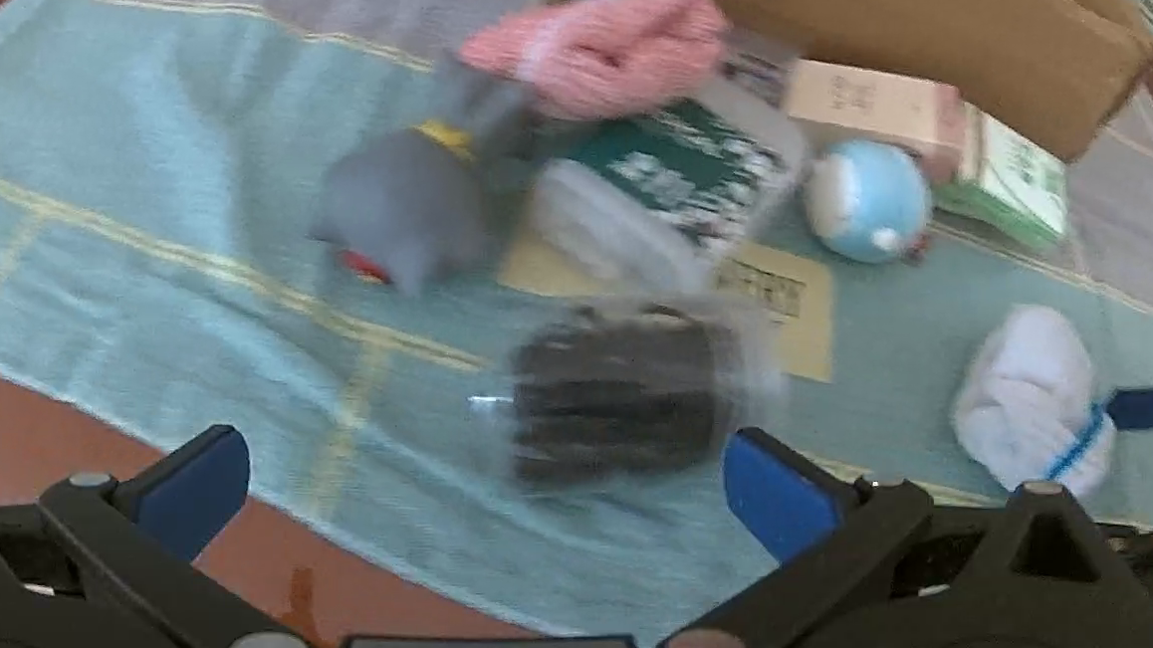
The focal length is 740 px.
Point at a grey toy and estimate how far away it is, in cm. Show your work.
Position in the image: (404, 215)
Endpoints: (384, 280), (460, 64)
Apparent size = √((460 - 384)² + (280 - 64)²) = 229 px
Physical size ≈ 6.9 cm
Depth = focal length · physical size / apparent size = 740 · 6.9 / 229 = 22.3 cm
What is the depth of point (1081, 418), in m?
0.18
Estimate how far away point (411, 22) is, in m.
0.32
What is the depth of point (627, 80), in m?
0.21
